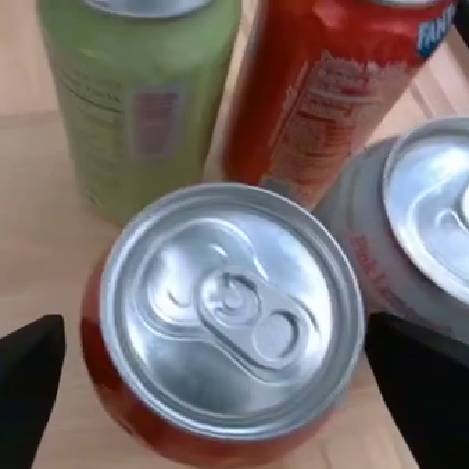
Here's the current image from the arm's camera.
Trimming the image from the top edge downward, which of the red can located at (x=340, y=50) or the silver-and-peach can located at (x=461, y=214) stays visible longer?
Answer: the silver-and-peach can
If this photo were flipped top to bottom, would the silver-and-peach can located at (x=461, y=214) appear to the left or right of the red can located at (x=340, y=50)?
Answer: right
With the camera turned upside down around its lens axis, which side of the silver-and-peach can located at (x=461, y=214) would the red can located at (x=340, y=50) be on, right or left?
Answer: right
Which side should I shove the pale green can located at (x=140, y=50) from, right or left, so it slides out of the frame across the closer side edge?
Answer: right
